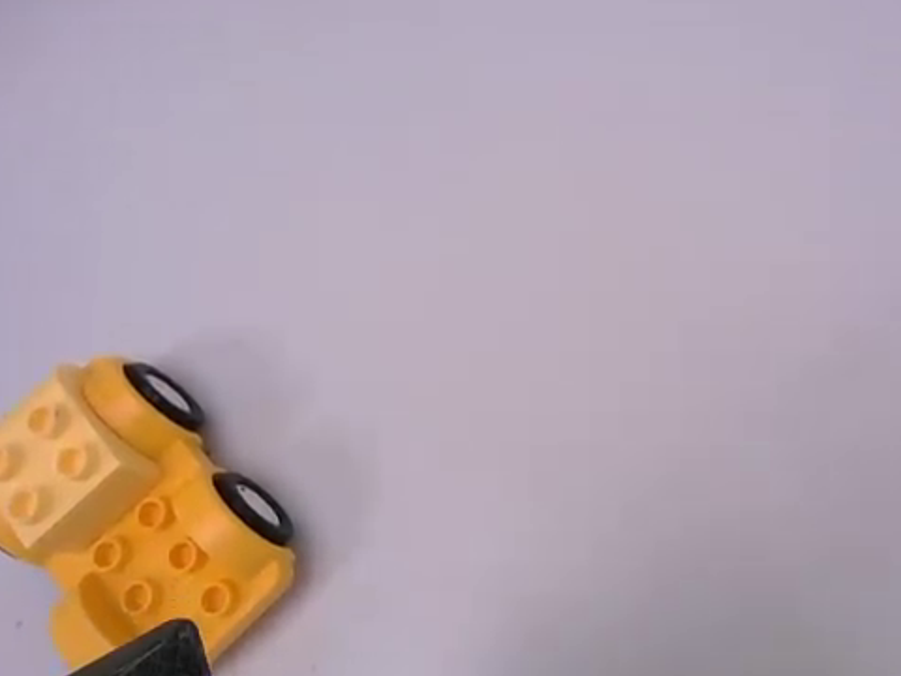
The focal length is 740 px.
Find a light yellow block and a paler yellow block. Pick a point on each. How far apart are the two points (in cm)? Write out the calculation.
Light yellow block: pixel (61, 476), depth ≈ 18.9 cm
Paler yellow block: pixel (98, 485), depth ≈ 19.2 cm
Difference across the image ≈ 0.9 cm
Depth difference = 19.2 - 18.9 = 0.3 cm
Total distance = √(difference across the image² + depth difference²) = √(0.9² + 0.3²) = 0.9 cm
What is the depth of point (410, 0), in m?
0.28
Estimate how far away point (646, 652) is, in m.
0.20
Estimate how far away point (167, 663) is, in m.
0.09
